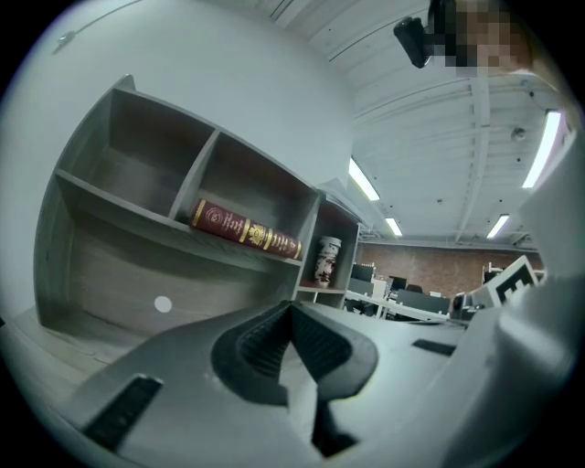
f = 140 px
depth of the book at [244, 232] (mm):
220
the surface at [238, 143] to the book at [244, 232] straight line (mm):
203
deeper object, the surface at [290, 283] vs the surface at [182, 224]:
surface at [290, 283]
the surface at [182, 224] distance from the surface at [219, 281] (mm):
223
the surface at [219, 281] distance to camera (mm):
355
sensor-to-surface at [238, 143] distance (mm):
256
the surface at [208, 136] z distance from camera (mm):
240
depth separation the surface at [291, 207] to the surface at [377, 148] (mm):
1147
